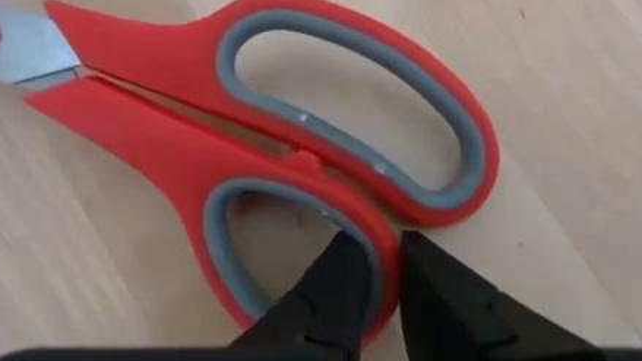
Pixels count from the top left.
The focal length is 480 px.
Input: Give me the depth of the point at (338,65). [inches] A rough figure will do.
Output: about 5 in
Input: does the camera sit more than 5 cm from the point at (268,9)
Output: yes
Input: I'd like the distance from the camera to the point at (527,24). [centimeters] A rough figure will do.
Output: about 12 cm
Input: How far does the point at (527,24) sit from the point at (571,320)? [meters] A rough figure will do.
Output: about 0.07 m
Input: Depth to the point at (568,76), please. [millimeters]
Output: about 115 mm
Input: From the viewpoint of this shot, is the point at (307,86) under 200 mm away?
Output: yes
